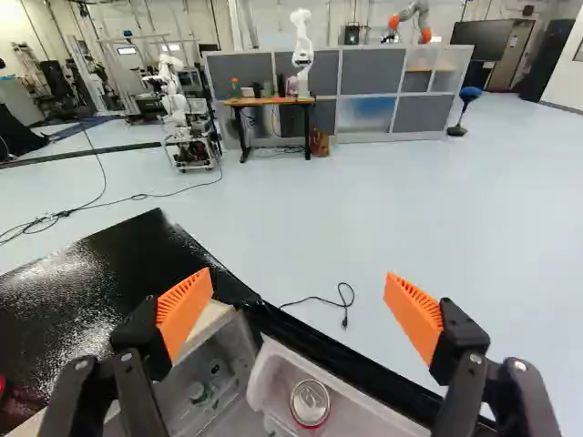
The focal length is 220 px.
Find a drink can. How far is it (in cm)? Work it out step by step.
Position in the image: (311, 402)
Endpoints: (290, 404), (330, 404)
Span in pixels = 330 − 290 = 40 px
Physical span ≈ 5.4 cm
Depth = focal length × physical span / span in pixels = 220 × 5.4 / 40 = 29.7 cm
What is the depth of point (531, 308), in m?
1.171
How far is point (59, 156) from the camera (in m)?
3.335
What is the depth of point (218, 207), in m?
2.055
